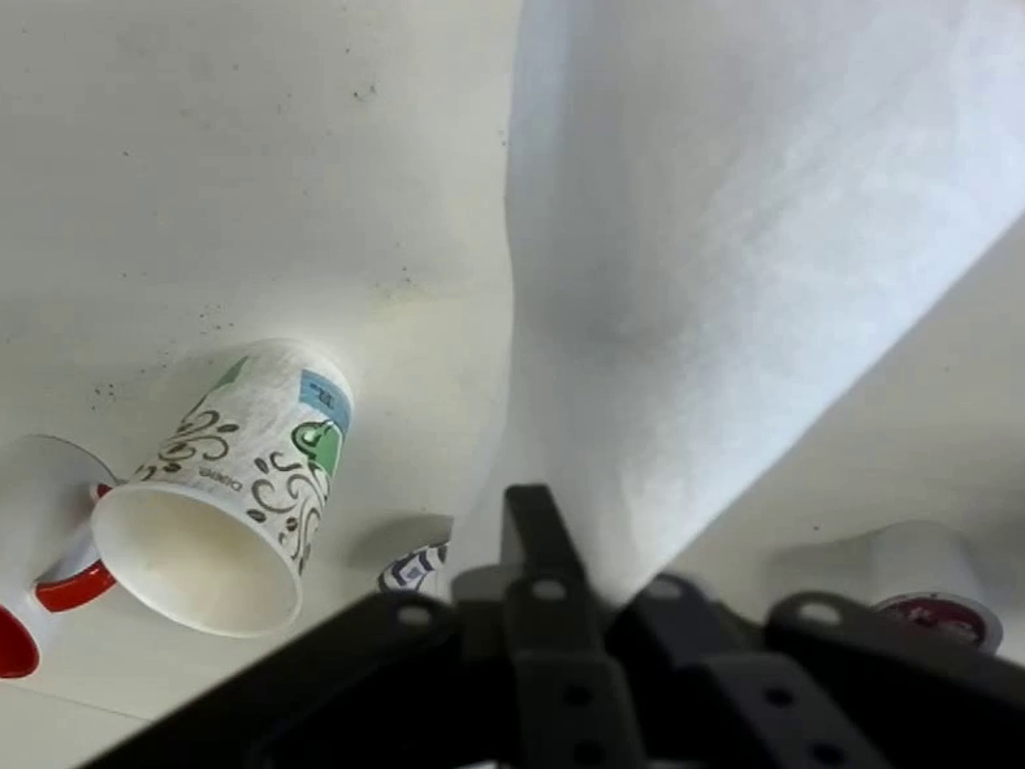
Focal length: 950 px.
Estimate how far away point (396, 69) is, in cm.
33.5
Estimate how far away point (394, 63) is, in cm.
33.3
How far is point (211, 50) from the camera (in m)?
0.350
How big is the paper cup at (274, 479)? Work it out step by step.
Actual size: about 12.4 cm
Opposite edges: (152, 607), (350, 402)
Size in the image = sqrt((350 - 152)^2 + (607 - 402)^2) = 285 px
